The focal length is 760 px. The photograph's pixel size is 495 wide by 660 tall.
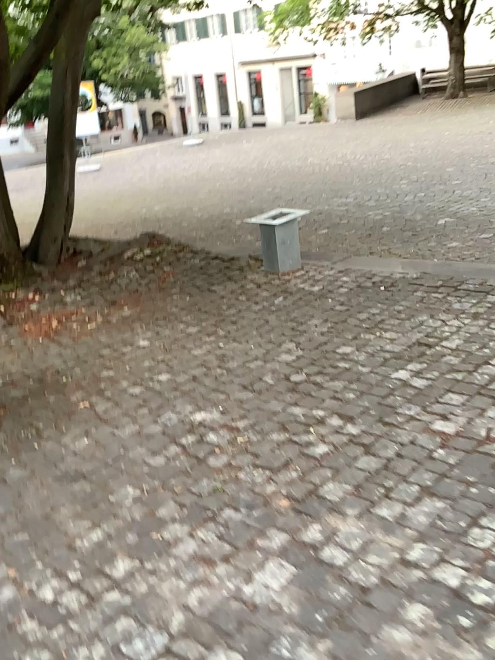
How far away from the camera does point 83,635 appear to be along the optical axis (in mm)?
2133

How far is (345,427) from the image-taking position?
123 inches

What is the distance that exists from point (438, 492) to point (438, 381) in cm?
93

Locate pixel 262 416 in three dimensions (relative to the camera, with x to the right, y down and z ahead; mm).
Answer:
(65, 371, 3303)

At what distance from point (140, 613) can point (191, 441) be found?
1.03m

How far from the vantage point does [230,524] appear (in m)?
2.56

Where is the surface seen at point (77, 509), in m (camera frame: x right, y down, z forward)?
(-0.61, 0.64, 2.75)

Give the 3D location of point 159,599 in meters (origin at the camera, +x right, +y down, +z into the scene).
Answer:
(-0.26, 0.78, 2.24)

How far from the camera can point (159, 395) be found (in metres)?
3.65

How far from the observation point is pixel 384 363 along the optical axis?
12.2ft

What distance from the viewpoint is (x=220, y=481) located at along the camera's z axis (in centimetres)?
283

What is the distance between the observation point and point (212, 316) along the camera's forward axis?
4.69 meters

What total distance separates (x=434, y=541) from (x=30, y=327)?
3.26 metres

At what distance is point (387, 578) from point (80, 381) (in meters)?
2.16

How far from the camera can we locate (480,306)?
4.34 meters

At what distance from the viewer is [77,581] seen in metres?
2.35
